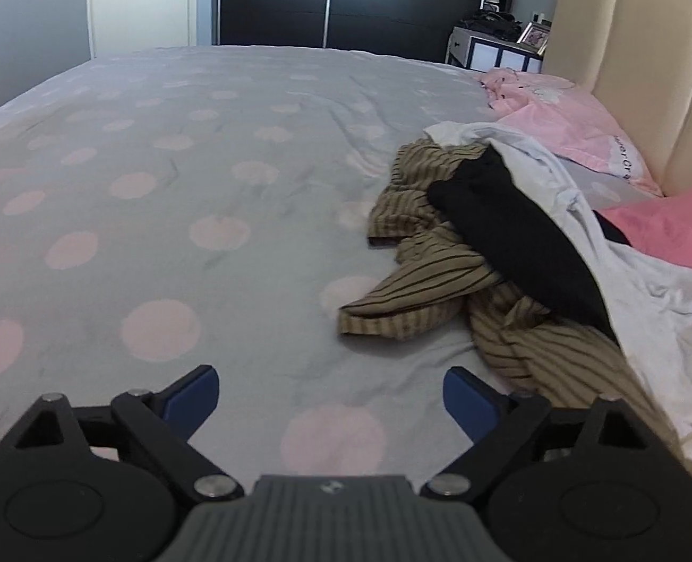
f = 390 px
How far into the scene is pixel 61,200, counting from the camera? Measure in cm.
about 44.5 cm

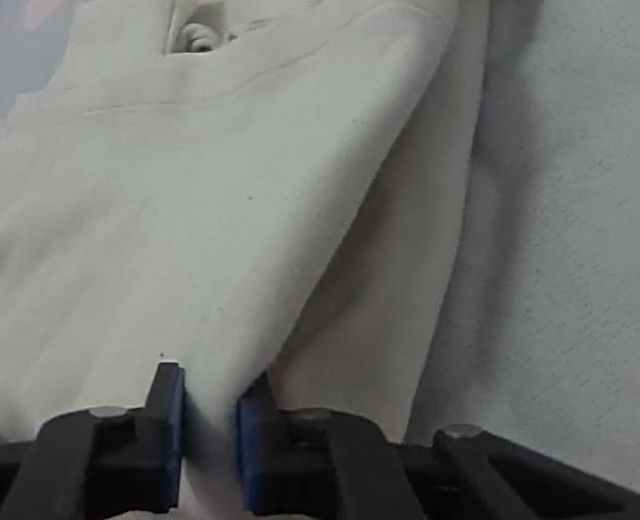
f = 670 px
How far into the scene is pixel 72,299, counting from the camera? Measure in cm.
about 20.6 cm

